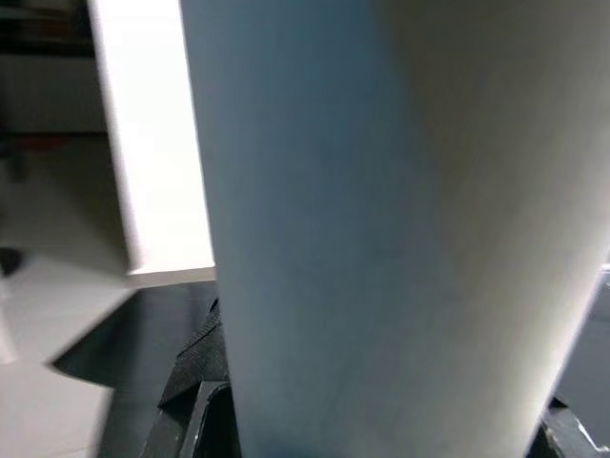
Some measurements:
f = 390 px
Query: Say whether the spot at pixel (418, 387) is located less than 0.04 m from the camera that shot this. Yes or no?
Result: no
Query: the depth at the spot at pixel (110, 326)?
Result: 38.0 cm
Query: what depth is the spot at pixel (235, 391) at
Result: 6.0 cm
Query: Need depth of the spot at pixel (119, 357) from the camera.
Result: 34.0 cm
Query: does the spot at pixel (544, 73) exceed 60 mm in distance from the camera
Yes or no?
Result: no
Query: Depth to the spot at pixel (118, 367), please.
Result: 32.8 cm
